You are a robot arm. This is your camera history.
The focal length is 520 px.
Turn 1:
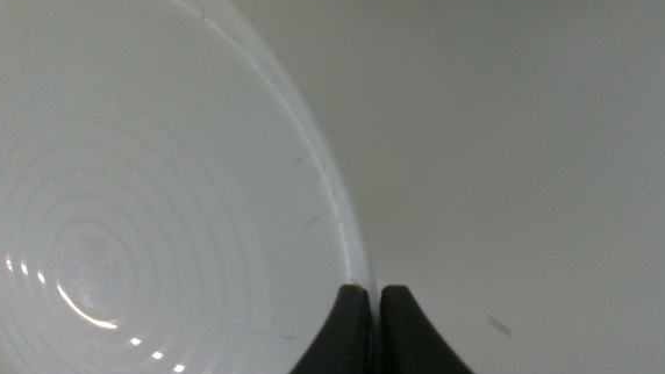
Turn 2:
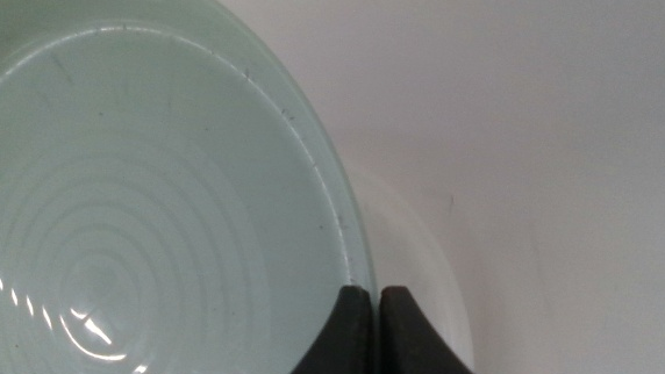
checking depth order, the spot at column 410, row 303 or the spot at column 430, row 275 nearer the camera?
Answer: Looks like the spot at column 410, row 303.
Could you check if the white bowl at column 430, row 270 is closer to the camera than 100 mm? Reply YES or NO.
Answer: NO
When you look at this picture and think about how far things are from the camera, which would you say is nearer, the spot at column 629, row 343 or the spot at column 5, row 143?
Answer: The closer one is the spot at column 5, row 143.
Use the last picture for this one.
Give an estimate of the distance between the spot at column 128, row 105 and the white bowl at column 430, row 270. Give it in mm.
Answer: Around 132 mm.
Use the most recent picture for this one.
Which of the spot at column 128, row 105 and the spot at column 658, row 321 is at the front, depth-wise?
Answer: The spot at column 128, row 105, I think.
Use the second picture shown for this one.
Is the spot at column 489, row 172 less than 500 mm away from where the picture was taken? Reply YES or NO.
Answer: YES
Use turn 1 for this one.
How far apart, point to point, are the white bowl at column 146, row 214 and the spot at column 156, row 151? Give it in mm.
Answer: Approximately 15 mm.
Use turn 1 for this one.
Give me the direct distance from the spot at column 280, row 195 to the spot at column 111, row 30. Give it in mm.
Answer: About 52 mm, straight-line.
